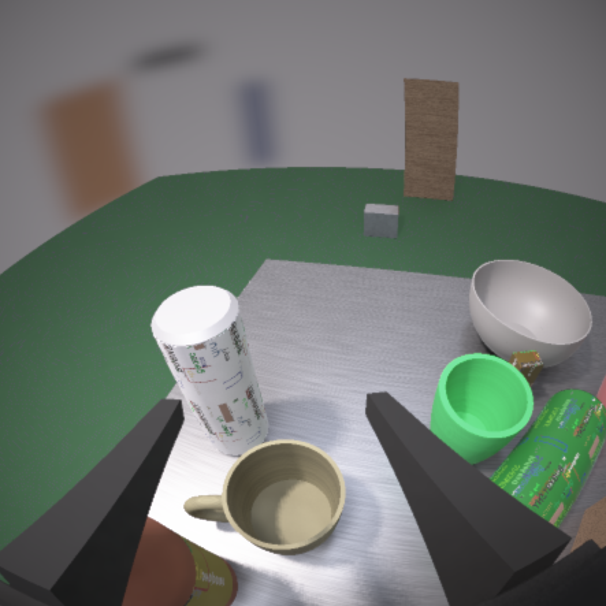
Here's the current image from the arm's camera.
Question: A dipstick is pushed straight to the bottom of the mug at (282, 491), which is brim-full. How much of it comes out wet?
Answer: 5.4cm

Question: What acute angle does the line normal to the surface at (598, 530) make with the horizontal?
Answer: 0°

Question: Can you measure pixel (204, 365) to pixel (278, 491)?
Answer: 11.9cm

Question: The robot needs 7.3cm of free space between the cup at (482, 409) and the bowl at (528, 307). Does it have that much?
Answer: No

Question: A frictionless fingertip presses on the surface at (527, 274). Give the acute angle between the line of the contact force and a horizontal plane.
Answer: 6°

